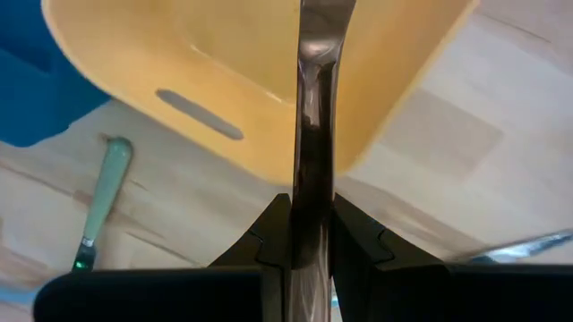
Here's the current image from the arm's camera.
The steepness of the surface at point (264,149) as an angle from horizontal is 83°.
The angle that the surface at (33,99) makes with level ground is 87°.
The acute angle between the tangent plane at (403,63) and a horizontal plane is 86°.
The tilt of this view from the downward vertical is 25°.
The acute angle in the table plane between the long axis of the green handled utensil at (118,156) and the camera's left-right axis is 63°.
